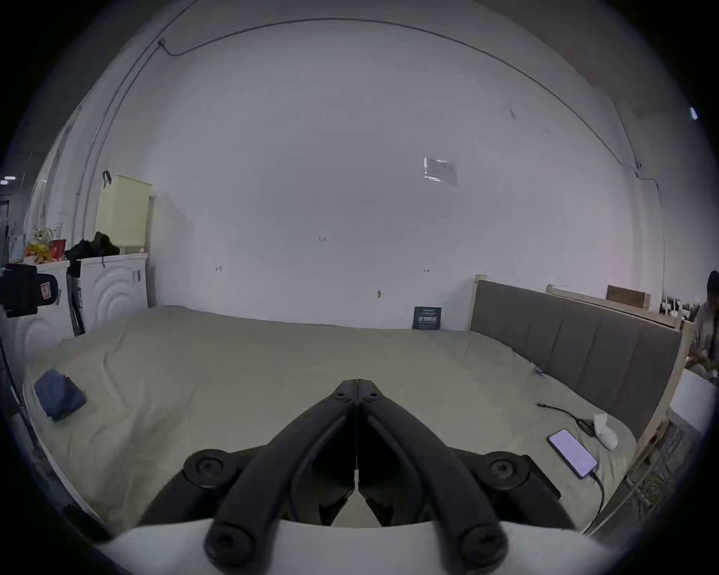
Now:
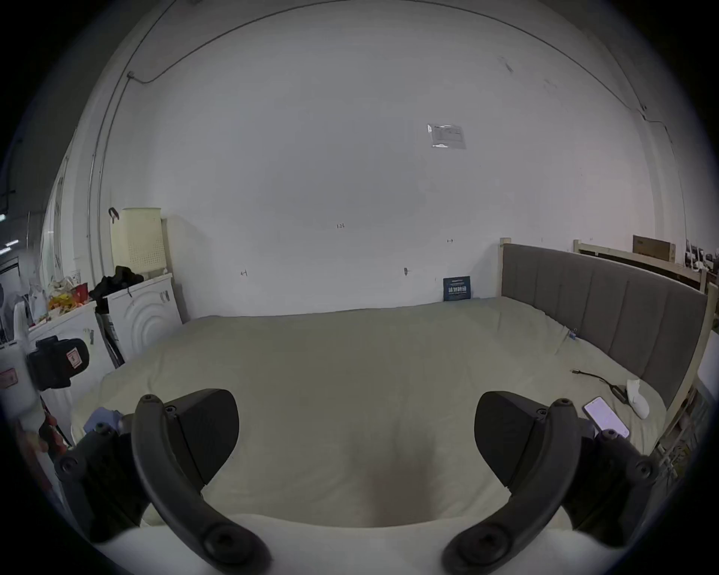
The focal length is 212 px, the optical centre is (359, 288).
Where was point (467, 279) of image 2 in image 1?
[439, 310]
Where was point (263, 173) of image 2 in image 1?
[258, 173]
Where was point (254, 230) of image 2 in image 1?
[238, 227]
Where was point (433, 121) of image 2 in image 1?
[430, 156]
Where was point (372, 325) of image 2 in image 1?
[338, 341]
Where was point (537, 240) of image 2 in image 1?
[511, 281]
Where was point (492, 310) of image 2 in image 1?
[460, 342]
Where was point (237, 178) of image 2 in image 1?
[233, 172]
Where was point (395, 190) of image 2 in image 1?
[382, 213]
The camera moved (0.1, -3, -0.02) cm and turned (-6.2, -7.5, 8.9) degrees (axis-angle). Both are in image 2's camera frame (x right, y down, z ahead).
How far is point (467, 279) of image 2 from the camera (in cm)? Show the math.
Match in image 1: (439, 310)
Lens distortion: too large to triangulate
Depth: about 117.1 cm
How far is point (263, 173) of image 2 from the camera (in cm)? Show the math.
Match in image 1: (258, 173)
Lens distortion: too large to triangulate
Depth: about 105.8 cm
